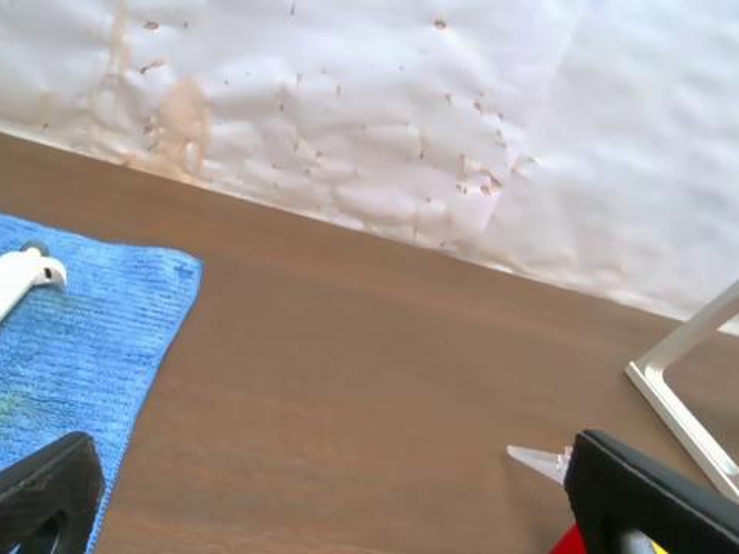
Question: Tell me whether point [721, 434] is closer to the camera than point [631, 347].
(A) Yes
(B) No
Answer: (A)

Question: Point [116, 266] — depth?
(A) 88 mm
(B) 386 mm
(C) 184 mm
Answer: (B)

Question: How much distance separates the camera from point [316, 323]?
(A) 429 mm
(B) 773 mm
Answer: (A)

Question: need distance point [316, 323] to point [561, 116]
(A) 229 mm
(B) 81 mm
(C) 386 mm
(D) 136 mm
Answer: (C)

